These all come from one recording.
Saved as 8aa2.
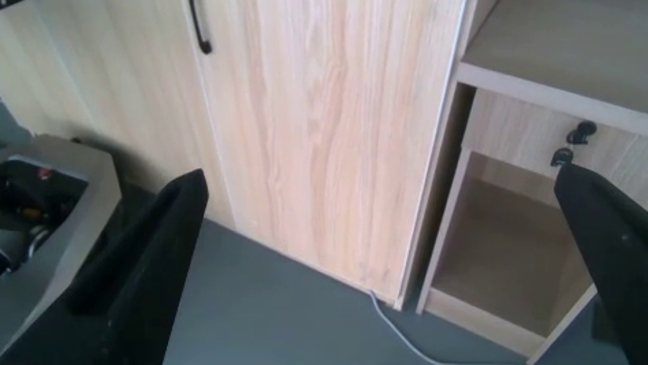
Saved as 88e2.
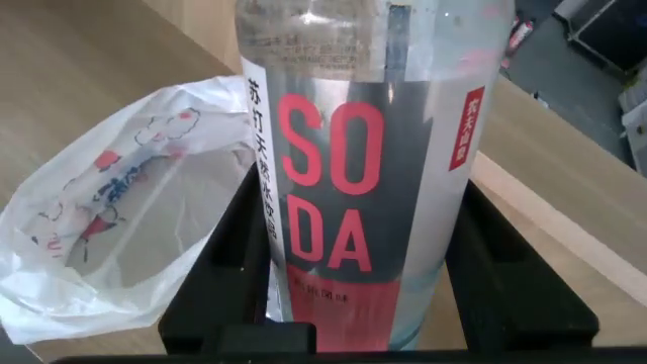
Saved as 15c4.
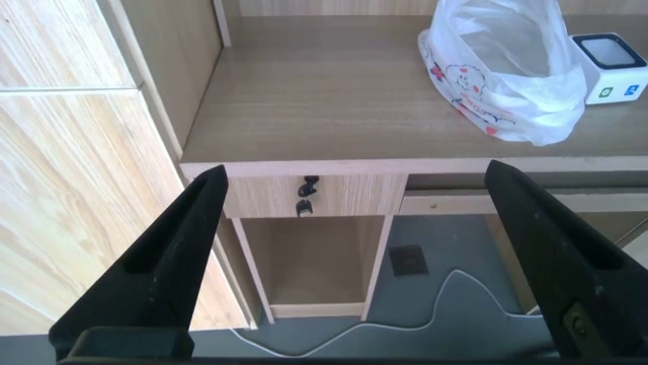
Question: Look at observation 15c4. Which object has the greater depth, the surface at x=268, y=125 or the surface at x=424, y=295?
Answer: the surface at x=424, y=295

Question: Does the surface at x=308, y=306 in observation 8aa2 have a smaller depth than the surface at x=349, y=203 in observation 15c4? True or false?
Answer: false

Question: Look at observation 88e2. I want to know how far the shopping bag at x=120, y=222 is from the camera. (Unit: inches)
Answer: 15.8 inches

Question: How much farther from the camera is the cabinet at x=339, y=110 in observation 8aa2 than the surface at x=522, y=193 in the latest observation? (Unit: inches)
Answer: 24.4 inches

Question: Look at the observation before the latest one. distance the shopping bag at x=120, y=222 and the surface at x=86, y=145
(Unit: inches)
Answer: 3.9 inches

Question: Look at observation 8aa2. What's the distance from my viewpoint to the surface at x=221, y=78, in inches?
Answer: 32.0 inches

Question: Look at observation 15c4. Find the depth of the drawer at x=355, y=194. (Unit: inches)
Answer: 20.6 inches

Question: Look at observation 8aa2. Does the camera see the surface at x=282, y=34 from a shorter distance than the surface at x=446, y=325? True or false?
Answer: true

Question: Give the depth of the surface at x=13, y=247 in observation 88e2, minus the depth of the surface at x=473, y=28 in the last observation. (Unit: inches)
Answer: -10.8 inches

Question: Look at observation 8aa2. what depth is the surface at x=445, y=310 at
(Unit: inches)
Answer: 41.0 inches

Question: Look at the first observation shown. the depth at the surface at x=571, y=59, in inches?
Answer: 22.9 inches

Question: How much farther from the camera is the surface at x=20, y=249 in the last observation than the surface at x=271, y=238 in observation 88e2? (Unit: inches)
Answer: 19.0 inches

